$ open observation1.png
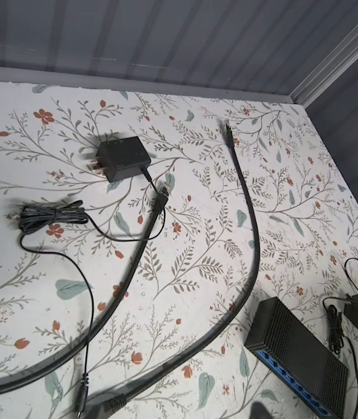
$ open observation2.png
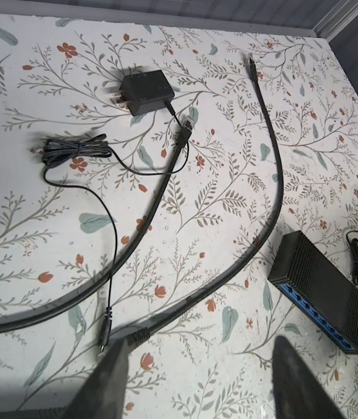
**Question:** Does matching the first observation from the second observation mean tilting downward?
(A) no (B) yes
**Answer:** A

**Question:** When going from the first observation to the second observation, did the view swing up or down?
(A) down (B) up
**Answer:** A

